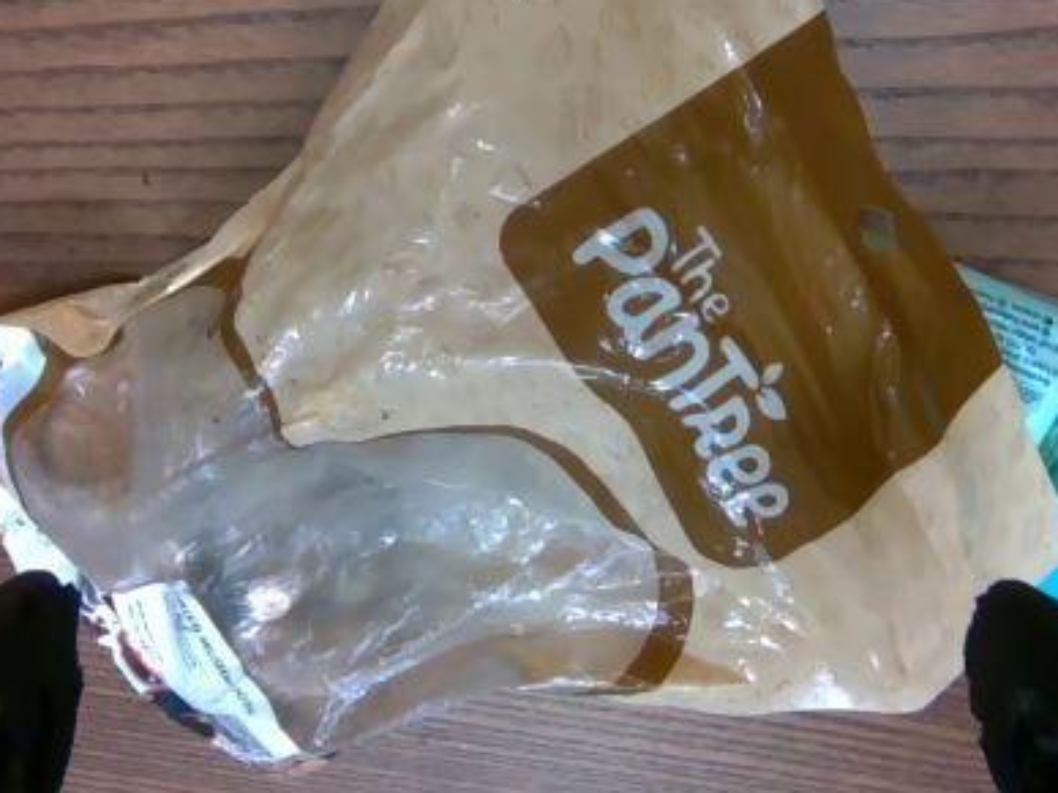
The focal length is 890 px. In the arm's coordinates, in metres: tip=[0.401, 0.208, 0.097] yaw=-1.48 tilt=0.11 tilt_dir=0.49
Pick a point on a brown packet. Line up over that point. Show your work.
Brown packet: at (549, 421)
Spot straight below the gripper: (559, 426)
Error right in the picture ≈ -0.001 m
Error up in the picture ≈ 0.000 m
Picture right, in the arm's axes = (cos(yaw), sin(yaw)) = (cos(-1.48), sin(-1.48)) = (0.091, -0.996)
Picture up, in the arm's axes = (-sin(yaw), cos(yaw)) = (0.996, 0.091)
Move = error right * picture right + error up * picture up = -0.001 * (0.091, -0.996) + 0.000 * (0.996, 0.091) = (0.000, 0.001) m
Target = tip + move = (0.401, 0.208) + (0.000, 0.001) = (0.401, 0.209) m
Distance to move = sqrt(0.000^2 + 0.001^2) = 0.001 m
Lined up already (within 0.02 m)? 0.001 < 0.02, so yes
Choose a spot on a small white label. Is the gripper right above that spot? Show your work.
Small white label: at (175, 639)
Spot straight below the gripper: (559, 426)
Error right in the picture ≈ -0.081 m
Error up in the picture ≈ -0.066 m
Picture right, in the arm's axes = (cos(yaw), sin(yaw)) = (cos(-1.48), sin(-1.48)) = (0.091, -0.996)
Picture up, in the arm's axes = (-sin(yaw), cos(yaw)) = (0.996, 0.091)
Move = error right * picture right + error up * picture up = -0.081 * (0.091, -0.996) + (-0.066) * (0.996, 0.091) = (-0.073, 0.075) m
Target = tip + move = (0.401, 0.208) + (-0.073, 0.075) = (0.328, 0.283) m
Distance to move = sqrt((-0.073)^2 + 0.075^2) = 0.105 m
Lined up (within 0.02 m)? 0.105 >= 0.02, so no
